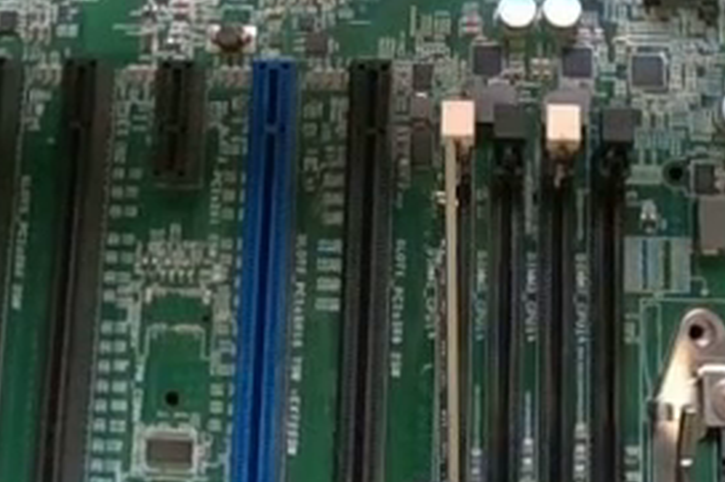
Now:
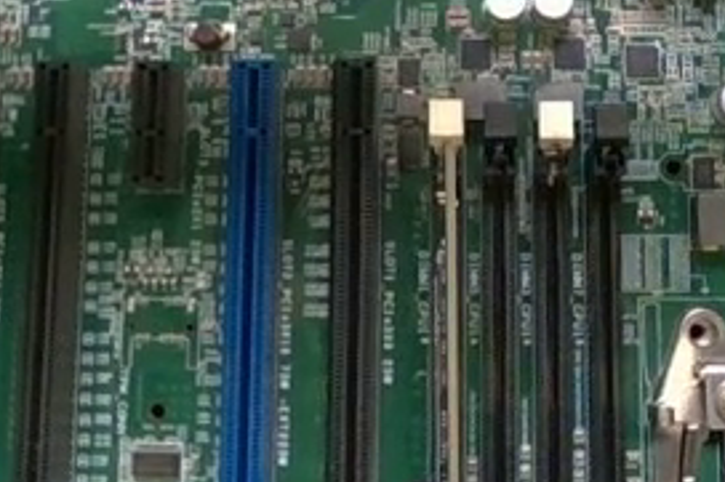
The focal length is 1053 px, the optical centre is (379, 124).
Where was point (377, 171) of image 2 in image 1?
[389, 171]
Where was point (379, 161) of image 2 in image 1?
[392, 161]
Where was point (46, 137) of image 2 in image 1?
[71, 130]
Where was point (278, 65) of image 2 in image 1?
[297, 66]
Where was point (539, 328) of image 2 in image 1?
[543, 325]
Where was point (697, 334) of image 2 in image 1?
[696, 334]
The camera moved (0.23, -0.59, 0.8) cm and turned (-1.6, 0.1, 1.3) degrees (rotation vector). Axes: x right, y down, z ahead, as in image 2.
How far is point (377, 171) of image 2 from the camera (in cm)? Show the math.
Same point in image 1: (389, 171)
Lens distortion: small
With the camera's turn undone = (389, 171) rotated by (1.6, -0.1, -1.3) degrees = (388, 141)
Parallax in y = 141 − 171 = -30 px
Pixels from centre = 141 − 124 = 17 px
Depth = (focal length × move down − pixels from centre × move ahead) ÷ parallax = (1053 × (-0.59) − 17 × 0.8) ÷ (-30) = (-621.27 − 13.6) ÷ (-30) = -634.87 ÷ (-30) = 21.2 cm
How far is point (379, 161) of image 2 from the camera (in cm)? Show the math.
Same point in image 1: (392, 161)
Lens distortion: small
With the camera's turn undone = (392, 161) rotated by (1.6, -0.1, -1.3) degrees = (391, 131)
Parallax in y = 131 − 161 = -30 px
Pixels from centre = 131 − 124 = 7 px
Depth = (focal length × move down − pixels from centre × move ahead) ÷ parallax = (1053 × (-0.59) − 7 × 0.8) ÷ (-30) = (-621.27 − 5.6) ÷ (-30) = -626.87 ÷ (-30) = 20.9 cm
